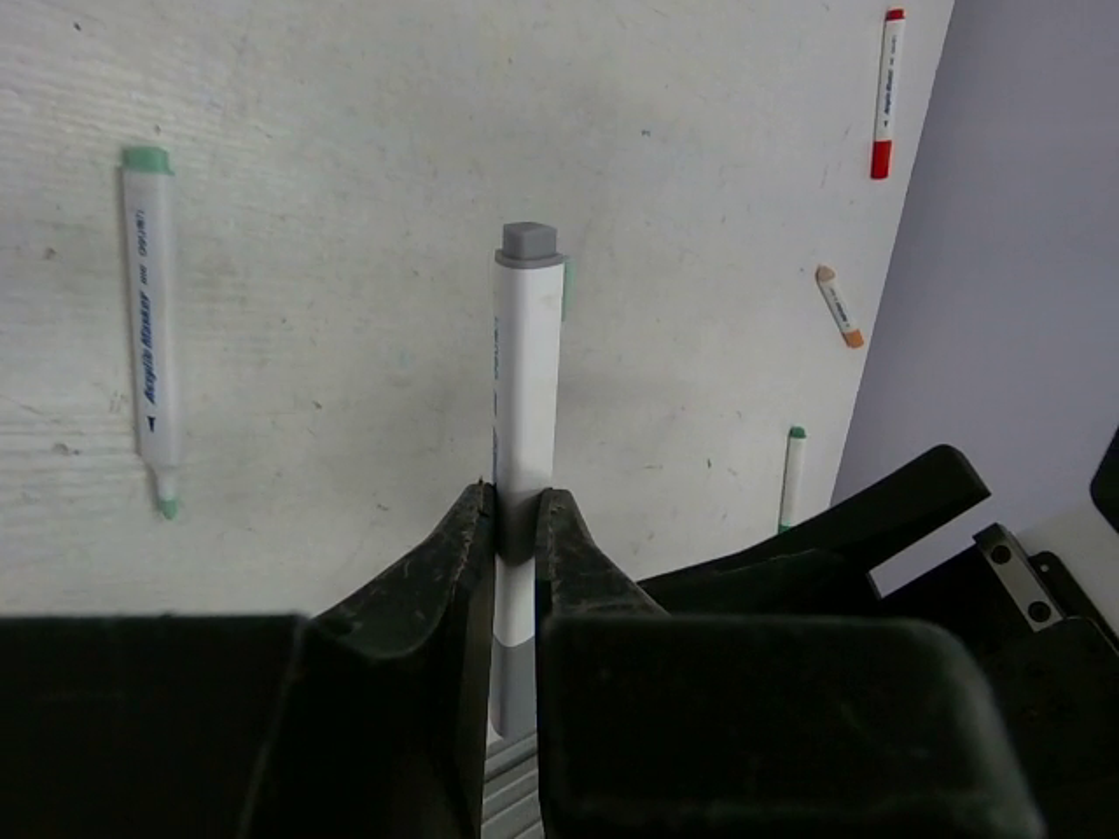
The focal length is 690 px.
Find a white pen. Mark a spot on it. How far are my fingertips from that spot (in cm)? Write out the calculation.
Where the fingertips would meet: pixel (521, 503), depth ≈ 14.9 cm
White pen: pixel (149, 182), depth ≈ 18.8 cm
Forward = object depth - fingertip depth = 18.8 - 14.9 = 3.9 cm
Right of the fingertips ≈ -10.5 cm
Down from the fingertips ≈ -8.4 cm
Straight-line distance = √(forward² + right² + down²) = √(3.9² + (-10.5)² + (-8.4)²) = 14.0 cm
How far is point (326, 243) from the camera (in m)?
0.241
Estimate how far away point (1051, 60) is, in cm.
60.1
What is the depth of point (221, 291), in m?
0.219
